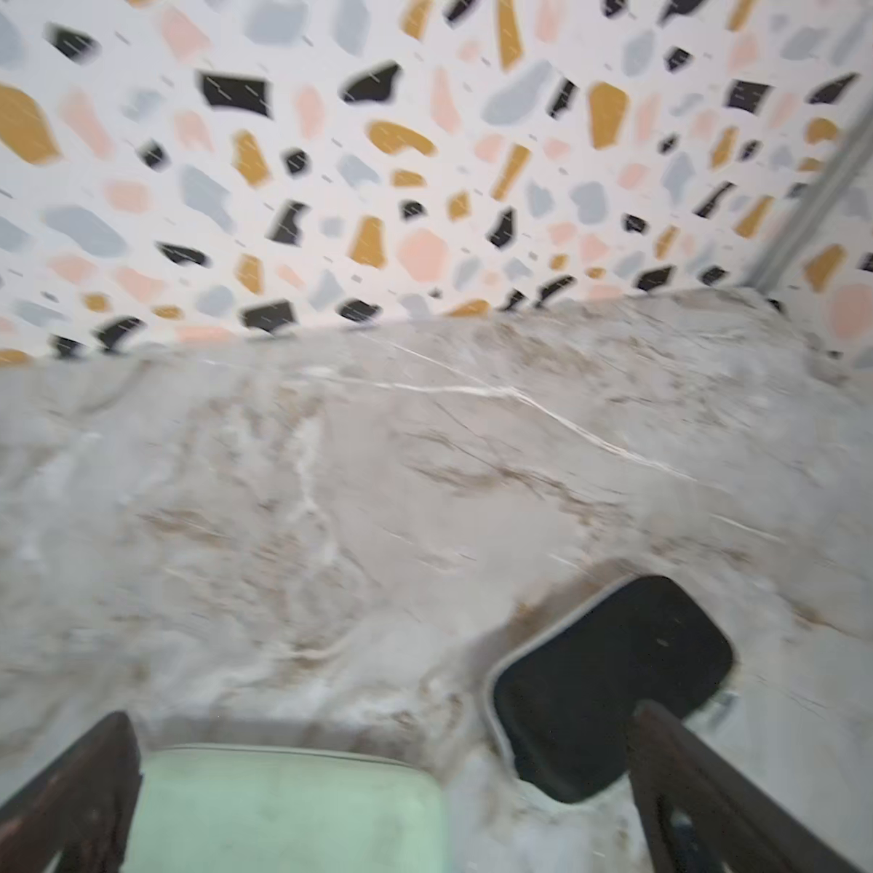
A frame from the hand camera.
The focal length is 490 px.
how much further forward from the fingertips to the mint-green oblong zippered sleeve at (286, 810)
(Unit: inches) 3.4 in
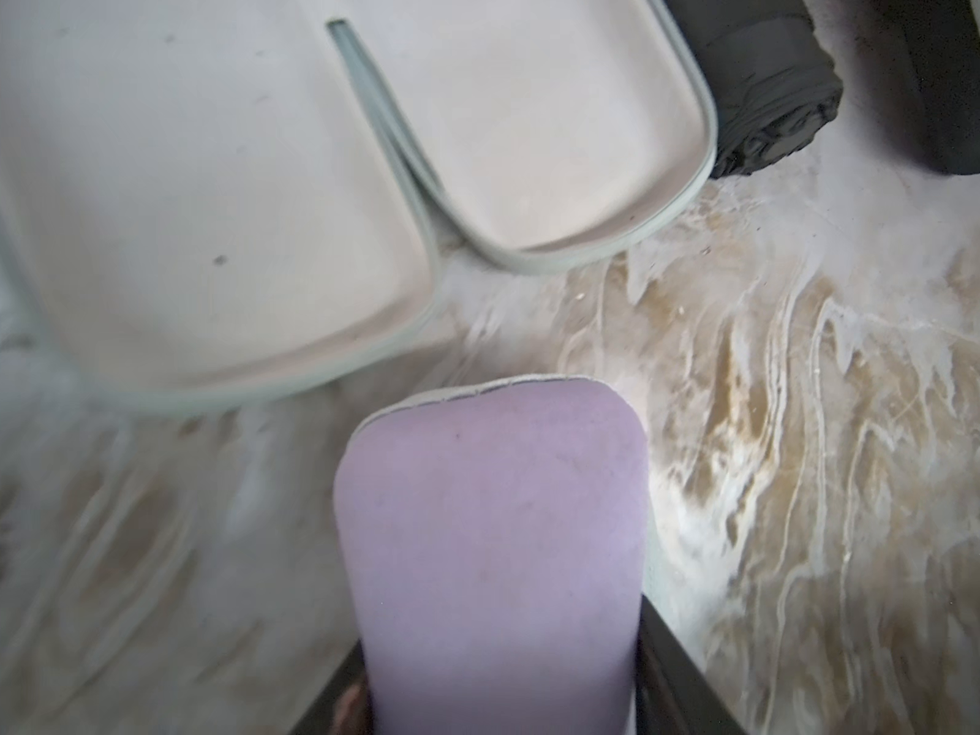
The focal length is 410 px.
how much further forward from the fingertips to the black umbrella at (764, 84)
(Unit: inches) 3.9 in
